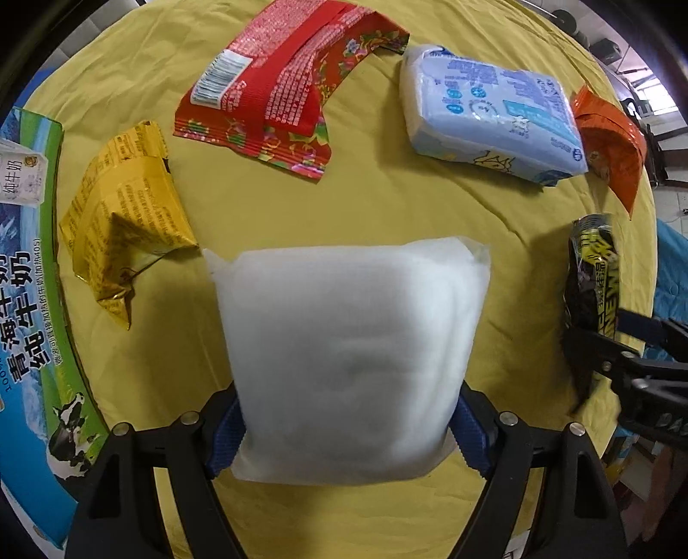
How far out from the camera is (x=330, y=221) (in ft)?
1.50

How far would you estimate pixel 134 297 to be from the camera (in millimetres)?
439

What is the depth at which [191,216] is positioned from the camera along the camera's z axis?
0.44m

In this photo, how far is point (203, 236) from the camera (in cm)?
44.6

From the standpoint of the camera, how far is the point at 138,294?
17.35 inches
